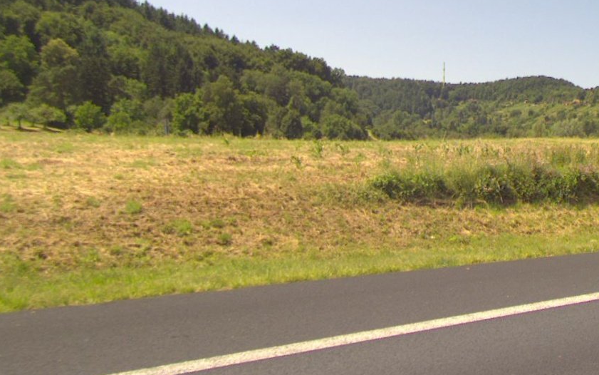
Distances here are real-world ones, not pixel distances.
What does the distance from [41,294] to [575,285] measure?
670 centimetres

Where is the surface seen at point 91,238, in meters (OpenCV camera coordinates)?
(-3.46, 0.83, 12.82)

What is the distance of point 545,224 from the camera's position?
17923 mm

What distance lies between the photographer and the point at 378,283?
31.3 feet

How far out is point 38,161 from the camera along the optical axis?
17199mm

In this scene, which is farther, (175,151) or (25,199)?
(175,151)

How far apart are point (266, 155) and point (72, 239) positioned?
8.46m

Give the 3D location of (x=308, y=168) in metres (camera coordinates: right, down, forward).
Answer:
(0.29, -0.48, 19.35)

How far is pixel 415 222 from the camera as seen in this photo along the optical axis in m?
16.2

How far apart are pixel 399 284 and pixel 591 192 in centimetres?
1386

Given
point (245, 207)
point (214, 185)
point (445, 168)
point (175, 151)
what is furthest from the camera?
point (175, 151)

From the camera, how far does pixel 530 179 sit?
19.6m

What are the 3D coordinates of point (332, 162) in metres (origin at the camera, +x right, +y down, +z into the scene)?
(0.96, -0.67, 19.92)

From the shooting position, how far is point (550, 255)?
42.0 feet

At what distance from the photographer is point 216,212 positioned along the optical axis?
573 inches

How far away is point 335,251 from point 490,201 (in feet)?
21.4

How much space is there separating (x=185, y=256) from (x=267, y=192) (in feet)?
11.5

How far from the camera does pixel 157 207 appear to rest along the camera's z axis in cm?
1425

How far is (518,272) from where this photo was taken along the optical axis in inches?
407

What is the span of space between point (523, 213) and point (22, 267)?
12.2 meters

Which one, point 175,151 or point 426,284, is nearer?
point 426,284

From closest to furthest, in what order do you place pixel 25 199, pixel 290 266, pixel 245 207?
pixel 290 266, pixel 25 199, pixel 245 207
